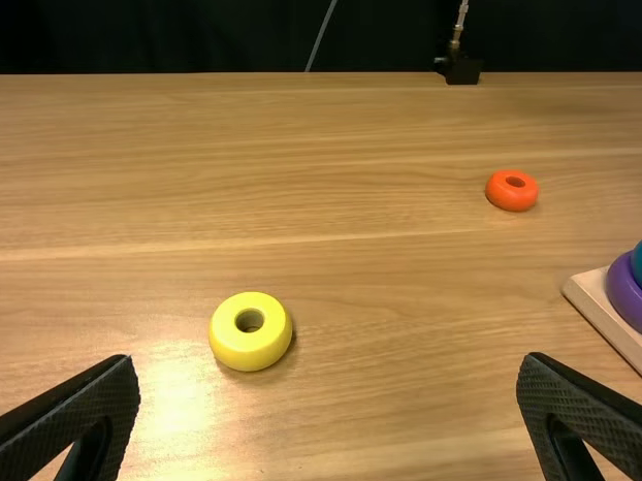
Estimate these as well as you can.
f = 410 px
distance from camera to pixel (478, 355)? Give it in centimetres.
24.3 cm
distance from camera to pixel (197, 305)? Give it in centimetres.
26.3 cm
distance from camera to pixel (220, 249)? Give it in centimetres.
30.3 cm
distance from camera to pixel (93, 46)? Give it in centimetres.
52.4 cm
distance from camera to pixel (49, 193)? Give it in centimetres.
34.4 cm
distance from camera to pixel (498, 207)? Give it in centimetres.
35.3 cm
